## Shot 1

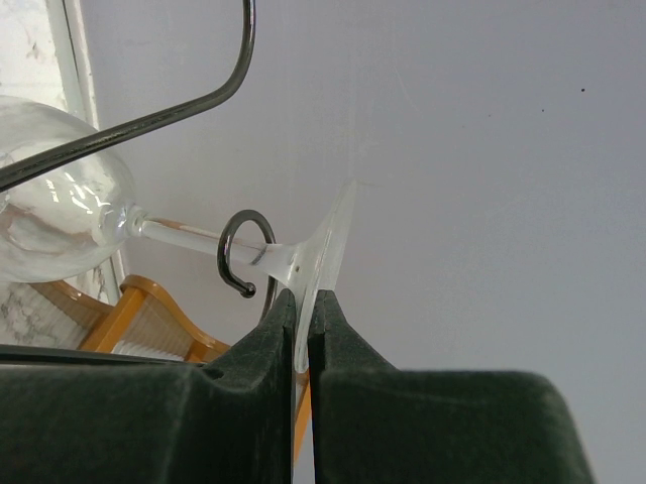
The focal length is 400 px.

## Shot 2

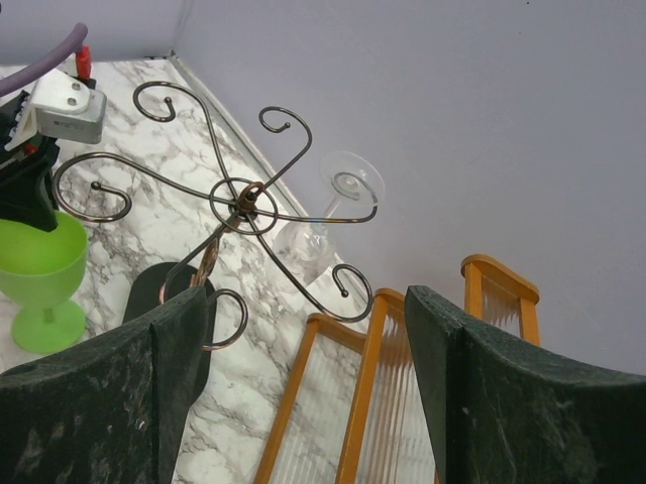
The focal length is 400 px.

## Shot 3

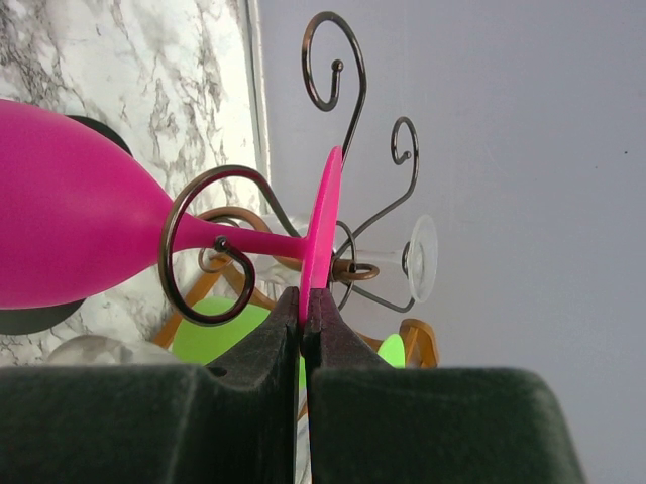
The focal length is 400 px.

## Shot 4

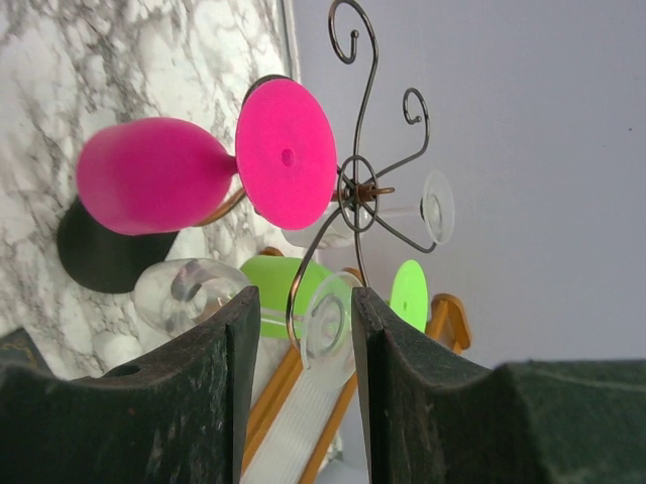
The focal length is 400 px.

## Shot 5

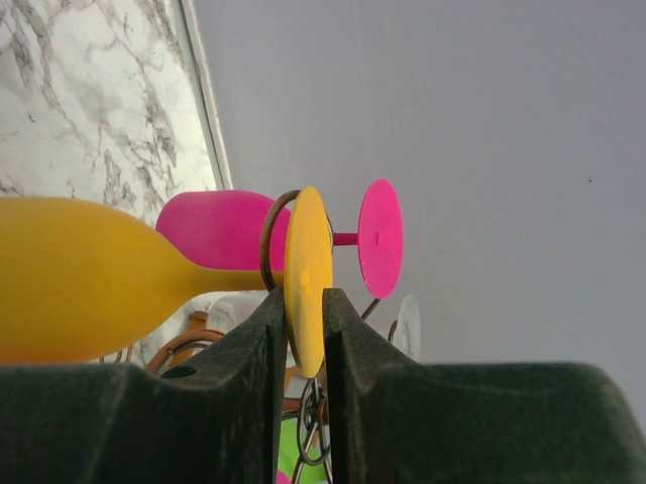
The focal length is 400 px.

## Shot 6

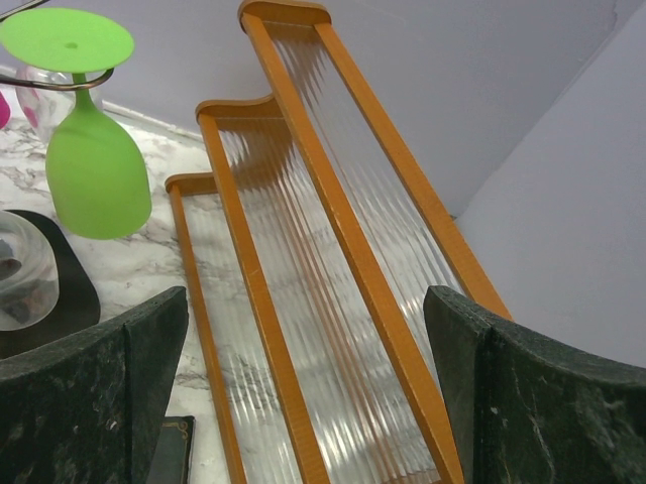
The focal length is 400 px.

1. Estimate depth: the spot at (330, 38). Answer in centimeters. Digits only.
44.7
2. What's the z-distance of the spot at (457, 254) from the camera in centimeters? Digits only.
30.4
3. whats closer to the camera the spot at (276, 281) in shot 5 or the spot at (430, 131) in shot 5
spot at (276, 281) in shot 5
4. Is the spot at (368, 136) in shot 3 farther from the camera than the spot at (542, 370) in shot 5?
Yes.
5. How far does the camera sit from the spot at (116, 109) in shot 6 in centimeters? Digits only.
69.2
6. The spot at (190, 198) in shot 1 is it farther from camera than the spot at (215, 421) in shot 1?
Yes.
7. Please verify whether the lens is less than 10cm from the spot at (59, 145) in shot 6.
No.
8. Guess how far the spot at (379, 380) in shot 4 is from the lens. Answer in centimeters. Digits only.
8.5
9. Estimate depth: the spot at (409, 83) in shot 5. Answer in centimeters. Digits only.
48.9
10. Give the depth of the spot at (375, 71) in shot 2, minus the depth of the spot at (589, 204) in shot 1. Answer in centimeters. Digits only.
26.4
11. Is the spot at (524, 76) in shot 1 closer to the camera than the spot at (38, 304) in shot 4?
Yes.
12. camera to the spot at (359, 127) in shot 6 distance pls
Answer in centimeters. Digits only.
39.9
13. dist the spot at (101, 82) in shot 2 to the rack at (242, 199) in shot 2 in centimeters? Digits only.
61.3
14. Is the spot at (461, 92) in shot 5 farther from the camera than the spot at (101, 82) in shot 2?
No.
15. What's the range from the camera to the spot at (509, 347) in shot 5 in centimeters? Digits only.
56.1
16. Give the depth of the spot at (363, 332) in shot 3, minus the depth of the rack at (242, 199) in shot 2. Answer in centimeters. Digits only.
38.1
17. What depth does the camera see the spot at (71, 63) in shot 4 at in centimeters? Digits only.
42.5
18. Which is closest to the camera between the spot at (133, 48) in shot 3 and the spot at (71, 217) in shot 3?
spot at (71, 217) in shot 3
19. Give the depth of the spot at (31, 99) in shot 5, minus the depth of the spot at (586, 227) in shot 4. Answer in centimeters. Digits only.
-15.6
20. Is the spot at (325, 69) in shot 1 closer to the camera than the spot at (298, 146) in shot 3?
Yes.
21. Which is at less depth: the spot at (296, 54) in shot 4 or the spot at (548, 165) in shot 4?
spot at (548, 165) in shot 4
